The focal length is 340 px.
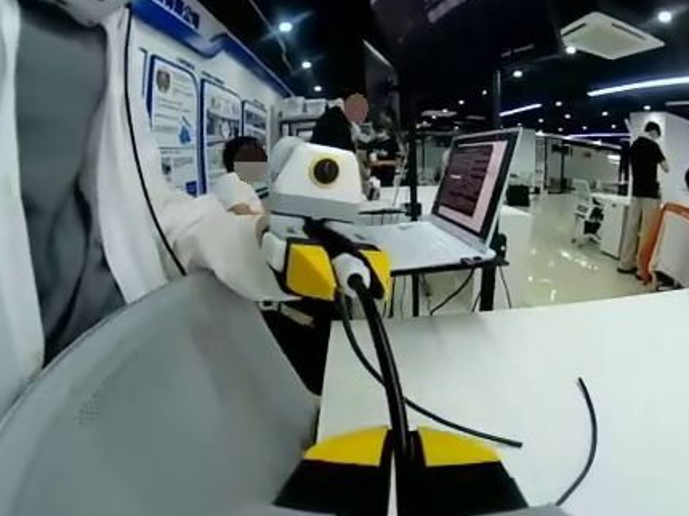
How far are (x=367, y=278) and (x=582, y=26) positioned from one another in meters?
3.330

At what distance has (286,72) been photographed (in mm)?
4199

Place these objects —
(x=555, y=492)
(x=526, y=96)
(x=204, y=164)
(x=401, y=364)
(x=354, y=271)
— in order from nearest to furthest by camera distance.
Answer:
(x=354, y=271) → (x=555, y=492) → (x=401, y=364) → (x=204, y=164) → (x=526, y=96)

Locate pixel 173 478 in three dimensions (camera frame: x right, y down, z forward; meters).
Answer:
(-0.156, 0.178, 0.216)

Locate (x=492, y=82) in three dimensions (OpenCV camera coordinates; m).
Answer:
(0.297, -0.384, 0.603)

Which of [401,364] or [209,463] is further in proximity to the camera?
[401,364]

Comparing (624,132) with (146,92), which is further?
(624,132)

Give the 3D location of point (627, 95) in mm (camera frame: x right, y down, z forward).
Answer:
(4344, -2800, 3544)

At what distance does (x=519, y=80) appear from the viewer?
164.26 inches

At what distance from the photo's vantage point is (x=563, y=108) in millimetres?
4354

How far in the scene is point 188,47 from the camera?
2074 millimetres

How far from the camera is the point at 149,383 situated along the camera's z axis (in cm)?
24.6

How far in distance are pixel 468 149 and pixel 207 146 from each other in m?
2.405

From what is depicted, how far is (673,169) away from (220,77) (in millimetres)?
6460

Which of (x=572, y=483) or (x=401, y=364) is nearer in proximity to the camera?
(x=572, y=483)

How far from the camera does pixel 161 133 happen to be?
1.903 m

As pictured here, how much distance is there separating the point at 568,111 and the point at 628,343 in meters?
5.470

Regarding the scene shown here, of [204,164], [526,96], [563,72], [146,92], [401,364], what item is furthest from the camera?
[526,96]

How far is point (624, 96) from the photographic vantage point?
143.43 inches

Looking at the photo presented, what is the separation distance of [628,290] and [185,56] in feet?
13.870

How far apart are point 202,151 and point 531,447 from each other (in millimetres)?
2791

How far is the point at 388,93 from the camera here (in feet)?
5.008

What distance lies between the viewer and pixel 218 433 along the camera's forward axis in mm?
288
